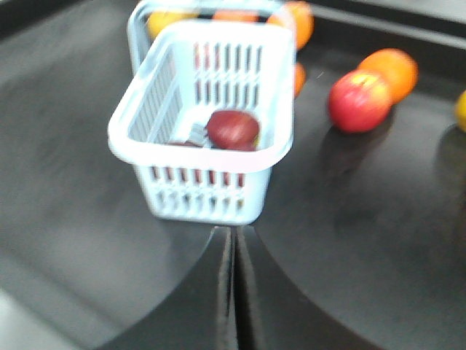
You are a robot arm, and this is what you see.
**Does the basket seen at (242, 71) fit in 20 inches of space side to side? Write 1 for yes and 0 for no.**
1

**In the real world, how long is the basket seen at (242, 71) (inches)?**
11.5 inches

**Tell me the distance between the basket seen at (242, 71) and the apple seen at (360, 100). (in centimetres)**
18.9 centimetres

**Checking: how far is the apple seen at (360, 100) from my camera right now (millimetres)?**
556 millimetres

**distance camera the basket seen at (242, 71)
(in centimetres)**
58.1 centimetres

